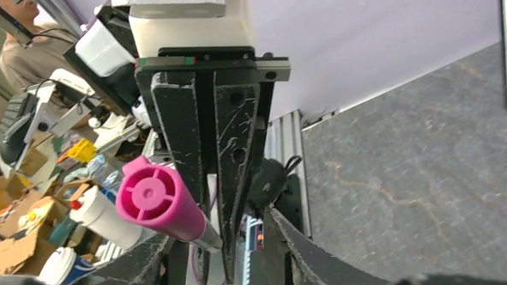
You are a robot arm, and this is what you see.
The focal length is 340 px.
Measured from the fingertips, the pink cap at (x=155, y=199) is 8.3 cm away.
